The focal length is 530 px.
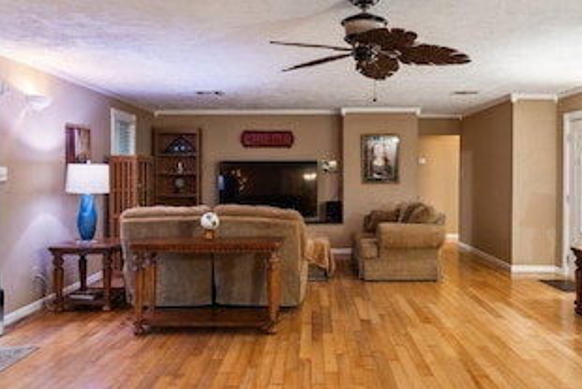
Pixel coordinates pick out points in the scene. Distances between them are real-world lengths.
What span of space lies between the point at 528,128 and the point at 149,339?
18.6 feet

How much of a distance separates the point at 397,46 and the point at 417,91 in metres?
3.95

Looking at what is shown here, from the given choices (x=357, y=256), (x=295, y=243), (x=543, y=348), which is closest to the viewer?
(x=543, y=348)

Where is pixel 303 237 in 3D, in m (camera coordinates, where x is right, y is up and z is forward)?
(0.14, -0.43, 5.46)

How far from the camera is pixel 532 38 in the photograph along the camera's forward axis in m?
4.26

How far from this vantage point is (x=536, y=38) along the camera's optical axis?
4.25 metres

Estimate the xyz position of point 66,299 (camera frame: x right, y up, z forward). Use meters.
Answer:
(-2.25, -1.05, 5.54)

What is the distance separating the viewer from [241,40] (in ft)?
14.4

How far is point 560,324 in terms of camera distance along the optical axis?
4.85m

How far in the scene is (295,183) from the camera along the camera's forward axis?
30.5 feet

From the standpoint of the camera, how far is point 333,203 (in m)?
9.28

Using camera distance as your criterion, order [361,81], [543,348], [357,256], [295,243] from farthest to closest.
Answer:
[357,256] > [361,81] > [295,243] > [543,348]

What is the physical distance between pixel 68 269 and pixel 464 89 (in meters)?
5.34

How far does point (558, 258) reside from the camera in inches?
287

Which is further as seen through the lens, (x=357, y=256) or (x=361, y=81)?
(x=357, y=256)

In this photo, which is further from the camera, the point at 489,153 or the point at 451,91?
the point at 489,153

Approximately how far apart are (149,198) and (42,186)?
3.40 metres

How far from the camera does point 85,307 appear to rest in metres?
5.65

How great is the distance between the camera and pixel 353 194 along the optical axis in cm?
906

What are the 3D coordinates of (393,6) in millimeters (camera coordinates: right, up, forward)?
(683, 1244, 3455)

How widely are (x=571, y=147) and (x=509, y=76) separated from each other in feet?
5.64

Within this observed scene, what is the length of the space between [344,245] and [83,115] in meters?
4.70

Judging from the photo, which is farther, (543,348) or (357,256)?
(357,256)
